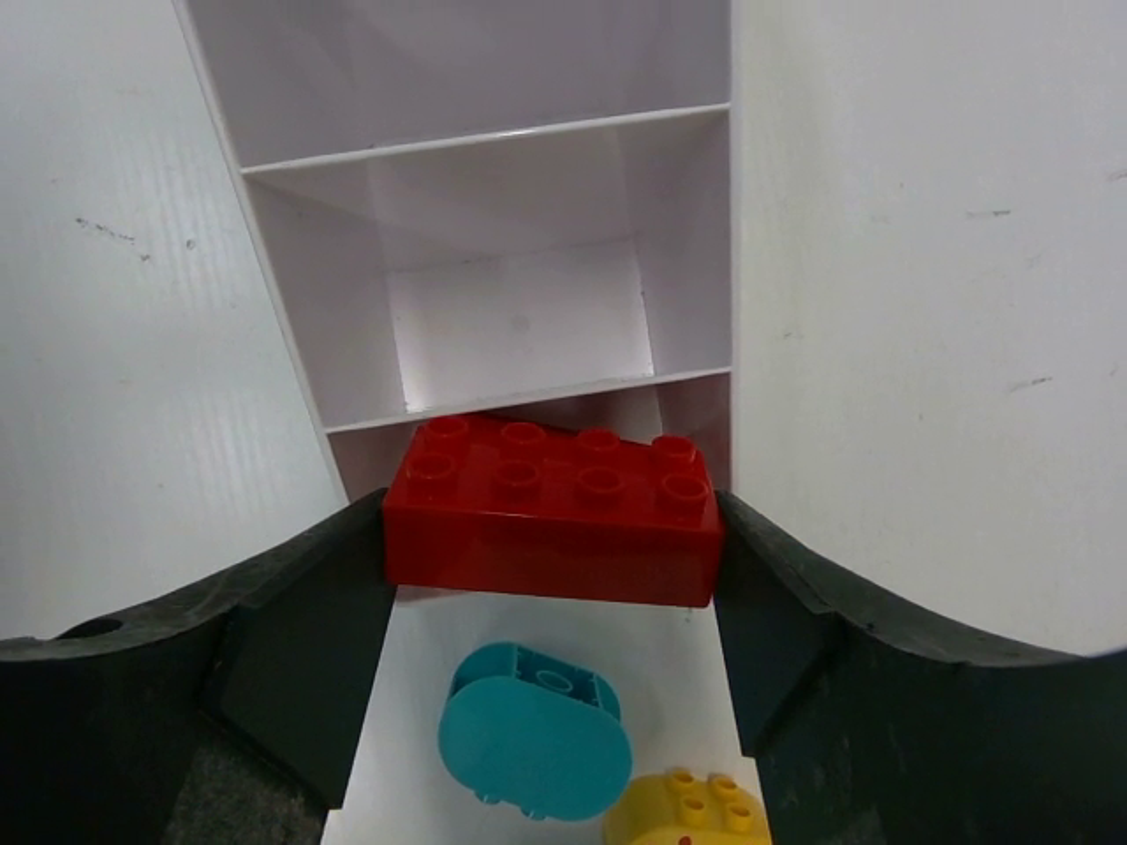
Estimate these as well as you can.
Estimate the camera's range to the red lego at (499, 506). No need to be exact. I'd say 13 cm.
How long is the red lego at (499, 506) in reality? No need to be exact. I make the red lego at (499, 506) about 6 cm.
